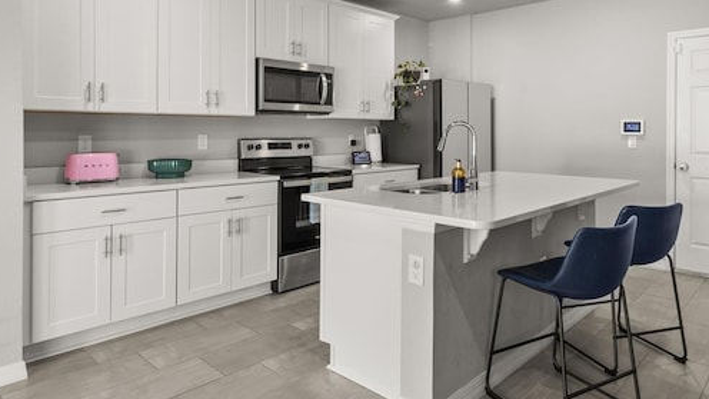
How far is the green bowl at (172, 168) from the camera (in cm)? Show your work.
Edges: (146, 167), (192, 167)
Actual span ≈ 31.4 cm
Span in pixels = 192 - 146 = 46 px
Focal length ≈ 490 px
Depth = focal length * actual span / span in pixels = 490 * 31.4 / 46 = 334.5 cm
